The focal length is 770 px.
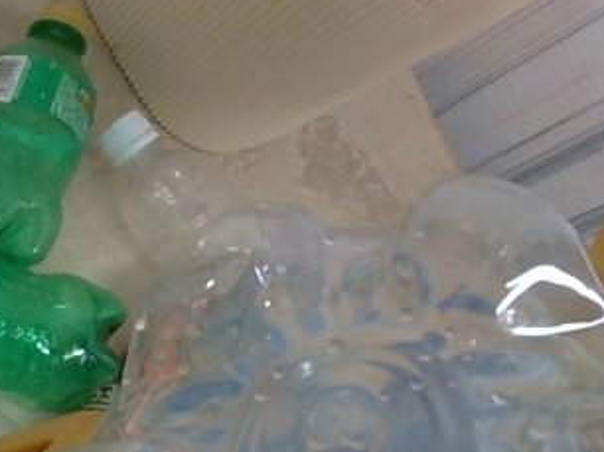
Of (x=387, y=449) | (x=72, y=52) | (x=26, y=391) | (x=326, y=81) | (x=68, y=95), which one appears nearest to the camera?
(x=387, y=449)

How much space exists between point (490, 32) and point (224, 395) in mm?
779

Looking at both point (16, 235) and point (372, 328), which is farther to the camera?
point (16, 235)

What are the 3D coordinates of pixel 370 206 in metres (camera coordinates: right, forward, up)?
(0.057, 0.638, 0.017)

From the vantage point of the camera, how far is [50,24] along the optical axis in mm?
427

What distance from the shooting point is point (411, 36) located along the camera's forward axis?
0.422 meters

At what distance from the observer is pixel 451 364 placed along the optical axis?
0.242 feet

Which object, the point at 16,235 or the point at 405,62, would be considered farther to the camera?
the point at 405,62

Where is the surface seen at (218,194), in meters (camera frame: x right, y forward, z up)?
(-0.055, 0.517, 0.022)

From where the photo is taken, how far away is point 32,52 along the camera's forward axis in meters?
0.394

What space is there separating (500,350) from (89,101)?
0.364 m

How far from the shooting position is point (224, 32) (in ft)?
1.437

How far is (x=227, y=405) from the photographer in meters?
0.074

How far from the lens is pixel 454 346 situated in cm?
7.7

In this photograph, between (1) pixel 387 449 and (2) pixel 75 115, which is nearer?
(1) pixel 387 449

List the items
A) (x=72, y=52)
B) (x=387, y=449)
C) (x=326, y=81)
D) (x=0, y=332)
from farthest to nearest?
(x=326, y=81) > (x=72, y=52) > (x=0, y=332) > (x=387, y=449)

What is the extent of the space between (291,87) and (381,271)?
1.274 feet

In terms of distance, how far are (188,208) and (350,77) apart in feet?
0.415

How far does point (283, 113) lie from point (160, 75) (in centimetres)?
8.1

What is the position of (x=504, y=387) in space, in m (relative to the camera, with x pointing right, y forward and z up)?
(0.019, 0.072, -0.015)

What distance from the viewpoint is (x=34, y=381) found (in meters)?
0.348

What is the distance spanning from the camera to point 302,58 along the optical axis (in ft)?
1.427

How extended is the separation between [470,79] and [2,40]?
1.687ft
